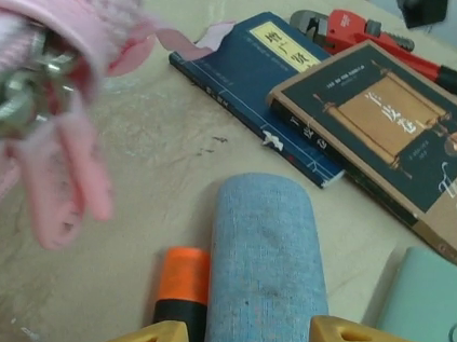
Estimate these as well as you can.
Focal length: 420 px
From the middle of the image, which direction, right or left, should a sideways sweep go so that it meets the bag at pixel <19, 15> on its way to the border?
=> Left.
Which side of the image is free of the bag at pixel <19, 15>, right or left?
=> Right.
